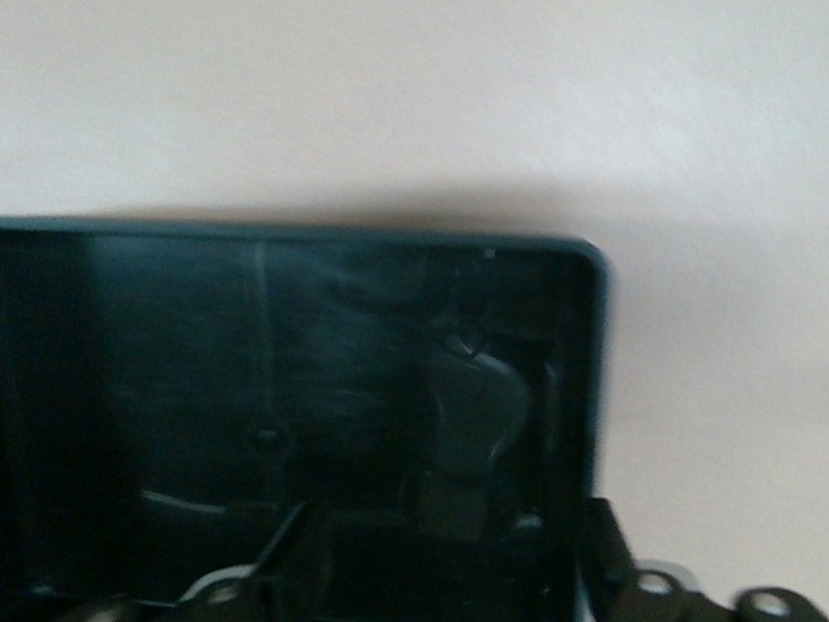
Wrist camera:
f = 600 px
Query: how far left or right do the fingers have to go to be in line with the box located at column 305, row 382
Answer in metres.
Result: Left: 0.077 m.
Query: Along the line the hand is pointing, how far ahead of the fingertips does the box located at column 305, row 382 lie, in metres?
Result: Roughly 0.117 m.
